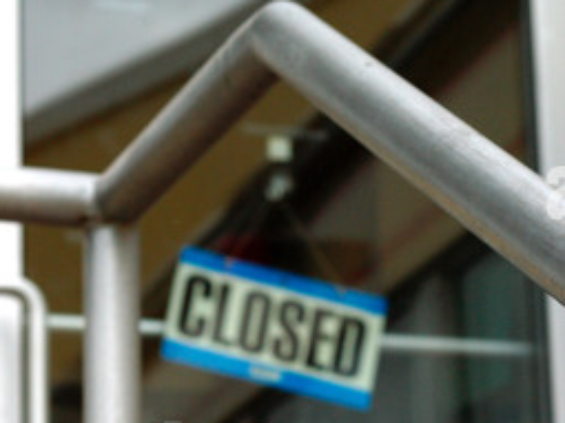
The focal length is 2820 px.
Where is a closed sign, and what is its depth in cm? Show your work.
Pixel: (273, 328)
Edge pixels: (171, 297), (377, 357)
Size in pixels = √((377 − 171)² + (357 − 297)²) = 215 px
Real size ≈ 28.0 cm
Distance = focal length × real size / size in pixels = 2820 × 28.0 / 215 = 367.3 cm
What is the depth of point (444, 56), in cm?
373.5
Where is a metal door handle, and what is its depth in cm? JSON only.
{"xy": [32, 384], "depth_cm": 336.6}
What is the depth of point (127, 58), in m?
3.693
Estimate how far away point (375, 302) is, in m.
3.730
